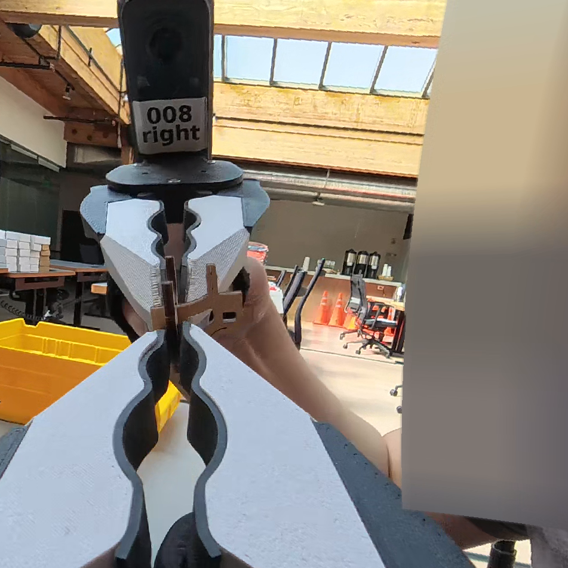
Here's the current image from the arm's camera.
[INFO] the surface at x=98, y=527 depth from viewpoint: 6.4 cm
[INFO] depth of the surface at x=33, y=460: 7.5 cm
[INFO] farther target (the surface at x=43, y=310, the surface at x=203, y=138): the surface at x=43, y=310
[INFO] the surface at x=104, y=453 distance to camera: 7.9 cm
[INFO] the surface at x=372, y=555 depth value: 6.8 cm
